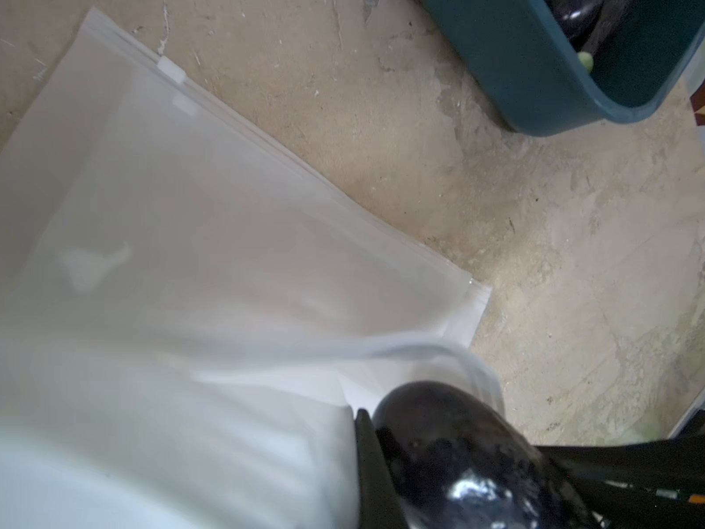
Point (628, 212) and the zipper slider at (172, 69) sit about 388 millimeters from each other.
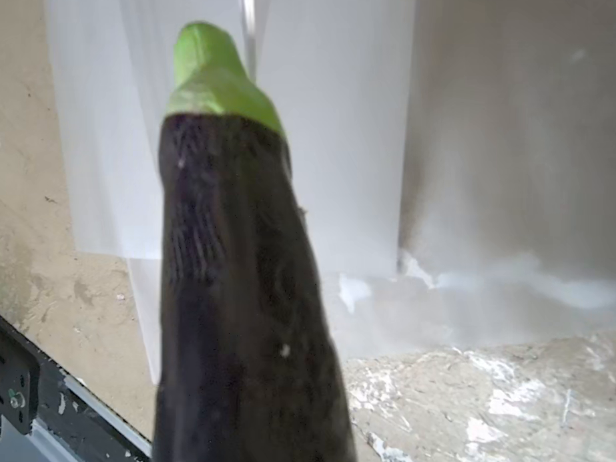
Point (29, 294) and point (598, 294) sit about 365 millimeters from each other.
